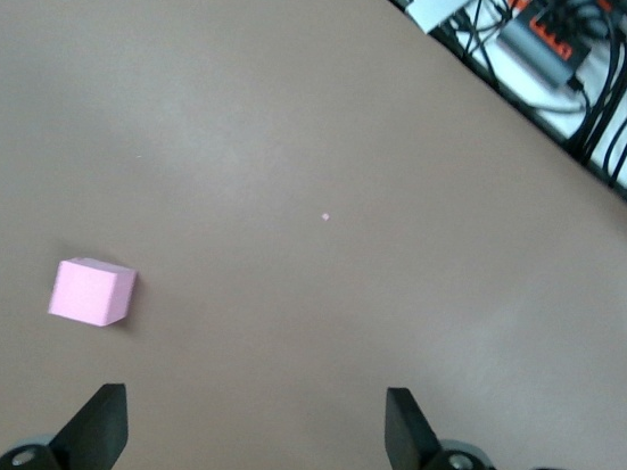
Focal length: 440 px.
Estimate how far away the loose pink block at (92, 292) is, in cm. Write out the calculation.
Actual size: about 8.5 cm
Edge pixels: (55, 283), (130, 301)
Apparent size = sqrt((130 - 55)^2 + (301 - 283)^2) = 77 px
Distance = focal length * actual size / apparent size = 440 * 8.5 / 77 = 48.6 cm
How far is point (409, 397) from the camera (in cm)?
14.1
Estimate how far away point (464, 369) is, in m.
0.516
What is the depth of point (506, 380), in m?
0.514
